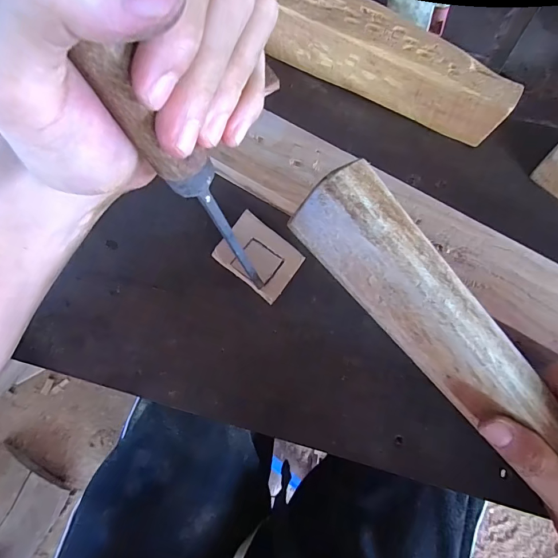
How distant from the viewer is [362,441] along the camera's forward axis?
0.838 feet

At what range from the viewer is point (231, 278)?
28.3cm

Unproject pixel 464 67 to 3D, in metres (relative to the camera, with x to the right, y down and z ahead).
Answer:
(0.134, -0.153, 0.267)

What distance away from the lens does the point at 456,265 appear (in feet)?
0.843

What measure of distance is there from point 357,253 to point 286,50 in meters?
0.217

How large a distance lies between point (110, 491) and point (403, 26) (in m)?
0.482

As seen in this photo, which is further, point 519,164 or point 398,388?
point 519,164

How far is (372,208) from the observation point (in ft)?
0.655

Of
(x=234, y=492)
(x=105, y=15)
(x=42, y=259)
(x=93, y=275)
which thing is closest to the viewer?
(x=105, y=15)

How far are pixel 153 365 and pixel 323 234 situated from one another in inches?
6.08

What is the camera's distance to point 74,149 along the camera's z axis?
0.374 ft

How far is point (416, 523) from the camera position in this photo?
1.198 ft

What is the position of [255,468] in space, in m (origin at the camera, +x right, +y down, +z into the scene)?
(-0.025, 0.204, 0.412)

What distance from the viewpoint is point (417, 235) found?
21.3 cm

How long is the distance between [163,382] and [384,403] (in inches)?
6.03

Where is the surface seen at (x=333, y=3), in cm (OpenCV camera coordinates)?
(4.2, -21.2, 28.3)

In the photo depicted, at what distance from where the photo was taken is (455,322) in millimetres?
196

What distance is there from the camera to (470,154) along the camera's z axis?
0.306 m

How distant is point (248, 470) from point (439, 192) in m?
0.333

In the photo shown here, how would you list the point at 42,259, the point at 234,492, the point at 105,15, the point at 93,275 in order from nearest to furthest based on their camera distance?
the point at 105,15 < the point at 42,259 < the point at 93,275 < the point at 234,492

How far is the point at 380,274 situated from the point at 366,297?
19 millimetres

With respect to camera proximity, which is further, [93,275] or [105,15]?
[93,275]

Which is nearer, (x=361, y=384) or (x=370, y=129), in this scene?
(x=361, y=384)
